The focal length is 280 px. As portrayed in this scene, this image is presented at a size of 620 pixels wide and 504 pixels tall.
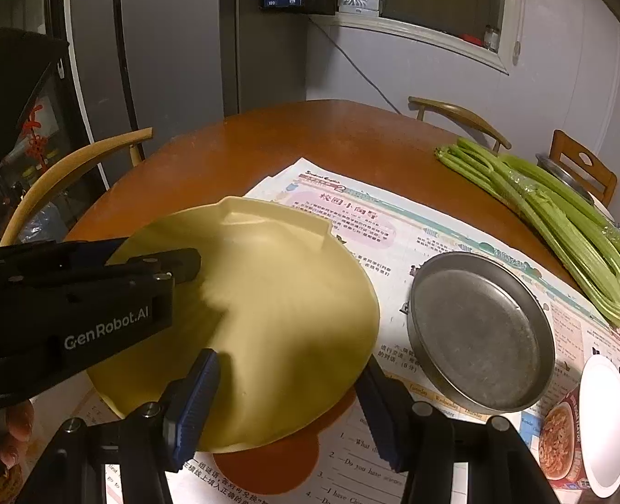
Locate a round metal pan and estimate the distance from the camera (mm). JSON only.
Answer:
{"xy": [477, 331], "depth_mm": 183}

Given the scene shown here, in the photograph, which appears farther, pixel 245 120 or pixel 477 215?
pixel 245 120

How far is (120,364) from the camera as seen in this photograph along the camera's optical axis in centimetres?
10.7

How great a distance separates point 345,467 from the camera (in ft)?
0.38

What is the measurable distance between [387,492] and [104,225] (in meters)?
0.33

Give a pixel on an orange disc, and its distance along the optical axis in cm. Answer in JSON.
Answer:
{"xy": [272, 469], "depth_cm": 11.0}

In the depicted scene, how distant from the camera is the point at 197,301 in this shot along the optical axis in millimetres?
146

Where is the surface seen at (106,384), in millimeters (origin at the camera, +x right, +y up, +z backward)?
(-94, -60, -94)

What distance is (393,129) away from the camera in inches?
19.49

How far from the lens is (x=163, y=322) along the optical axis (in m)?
0.09

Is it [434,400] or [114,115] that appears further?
[114,115]

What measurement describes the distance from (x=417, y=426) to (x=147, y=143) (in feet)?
4.03

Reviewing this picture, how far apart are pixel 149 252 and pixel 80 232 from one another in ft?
0.53

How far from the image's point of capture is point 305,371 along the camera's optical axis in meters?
0.11

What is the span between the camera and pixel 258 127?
433 mm

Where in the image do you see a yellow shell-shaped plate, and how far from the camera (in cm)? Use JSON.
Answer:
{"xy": [280, 290], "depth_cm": 14.7}

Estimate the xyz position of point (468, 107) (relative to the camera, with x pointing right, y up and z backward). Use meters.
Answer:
(0.732, 0.679, -1.018)

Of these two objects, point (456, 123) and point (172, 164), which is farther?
point (456, 123)

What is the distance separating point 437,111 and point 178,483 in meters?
1.40

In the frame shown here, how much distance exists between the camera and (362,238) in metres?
0.25
